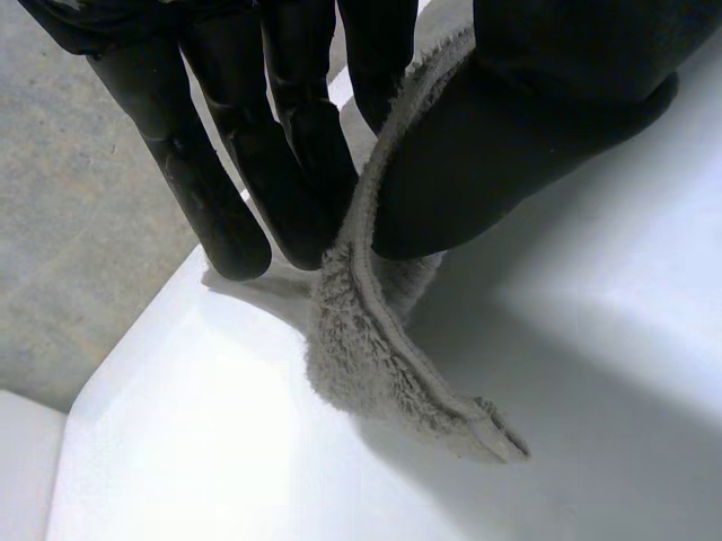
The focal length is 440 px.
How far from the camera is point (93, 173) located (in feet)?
1.77

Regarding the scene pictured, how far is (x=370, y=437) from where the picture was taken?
0.20 metres

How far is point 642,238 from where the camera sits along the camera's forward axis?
0.16m

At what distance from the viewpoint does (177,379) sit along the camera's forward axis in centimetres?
38.6

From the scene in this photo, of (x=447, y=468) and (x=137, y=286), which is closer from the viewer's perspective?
(x=447, y=468)

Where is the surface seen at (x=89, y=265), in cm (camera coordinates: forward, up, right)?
(56.4, 1.1, -34.9)

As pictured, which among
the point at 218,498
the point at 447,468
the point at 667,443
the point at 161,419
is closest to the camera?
the point at 667,443

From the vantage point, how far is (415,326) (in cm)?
21.7

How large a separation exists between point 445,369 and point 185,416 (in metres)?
0.23

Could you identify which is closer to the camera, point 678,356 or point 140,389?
point 678,356

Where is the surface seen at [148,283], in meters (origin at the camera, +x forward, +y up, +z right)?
(0.602, -0.013, -0.292)

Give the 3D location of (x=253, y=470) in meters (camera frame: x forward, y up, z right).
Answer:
(0.241, -0.107, -0.059)

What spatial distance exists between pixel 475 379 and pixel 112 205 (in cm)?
54.2

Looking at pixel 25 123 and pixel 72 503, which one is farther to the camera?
pixel 25 123

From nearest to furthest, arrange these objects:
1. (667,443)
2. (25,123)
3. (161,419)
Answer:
(667,443)
(161,419)
(25,123)

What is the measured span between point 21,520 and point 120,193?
364mm

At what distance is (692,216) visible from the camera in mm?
155

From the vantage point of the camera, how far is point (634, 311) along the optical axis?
149 mm

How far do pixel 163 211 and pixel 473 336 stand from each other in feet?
1.70

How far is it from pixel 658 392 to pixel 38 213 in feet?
2.05

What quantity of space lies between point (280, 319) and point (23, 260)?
1.344 feet

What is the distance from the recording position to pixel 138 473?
33.4cm

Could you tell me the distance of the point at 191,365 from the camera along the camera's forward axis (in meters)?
0.38
